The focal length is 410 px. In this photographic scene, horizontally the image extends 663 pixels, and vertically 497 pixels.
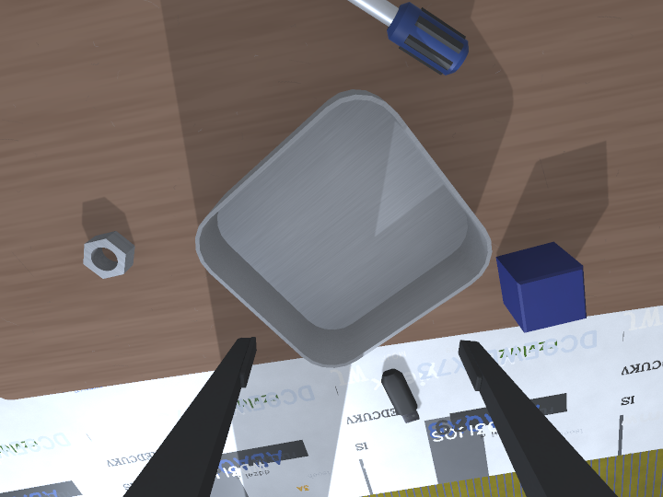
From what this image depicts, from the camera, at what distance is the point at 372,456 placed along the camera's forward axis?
1.163 ft

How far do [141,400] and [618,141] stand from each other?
1.250 feet

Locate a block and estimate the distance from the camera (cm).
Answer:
(542,286), 24.1 cm

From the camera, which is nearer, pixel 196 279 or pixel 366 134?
pixel 366 134

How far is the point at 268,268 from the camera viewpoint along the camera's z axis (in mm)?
276

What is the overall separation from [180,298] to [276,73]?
16.5 cm

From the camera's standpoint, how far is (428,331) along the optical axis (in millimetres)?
300

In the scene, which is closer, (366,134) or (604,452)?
(366,134)

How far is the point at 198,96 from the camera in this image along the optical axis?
23.5 cm

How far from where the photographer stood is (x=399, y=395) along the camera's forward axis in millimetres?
312

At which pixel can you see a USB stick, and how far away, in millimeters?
(400, 395), 312 millimeters

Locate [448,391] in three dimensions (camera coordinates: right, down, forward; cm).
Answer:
(9.2, 11.2, 32.4)

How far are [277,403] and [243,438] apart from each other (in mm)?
50

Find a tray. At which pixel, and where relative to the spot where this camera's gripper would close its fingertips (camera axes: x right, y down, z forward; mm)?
(343,233), offset (-2, -45, 113)

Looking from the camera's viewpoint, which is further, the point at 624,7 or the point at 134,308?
the point at 134,308

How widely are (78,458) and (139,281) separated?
197mm

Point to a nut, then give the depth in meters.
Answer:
[102, 261], 0.272 meters

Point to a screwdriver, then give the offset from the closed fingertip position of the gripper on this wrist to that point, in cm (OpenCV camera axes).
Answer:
[420, 34], offset (3.4, -14.1, 5.1)

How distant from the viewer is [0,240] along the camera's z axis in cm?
27.3

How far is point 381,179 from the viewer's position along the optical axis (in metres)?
0.25

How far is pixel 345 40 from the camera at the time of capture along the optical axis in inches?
8.75

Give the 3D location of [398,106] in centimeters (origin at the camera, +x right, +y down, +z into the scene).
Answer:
(3.8, -8.1, 23.6)
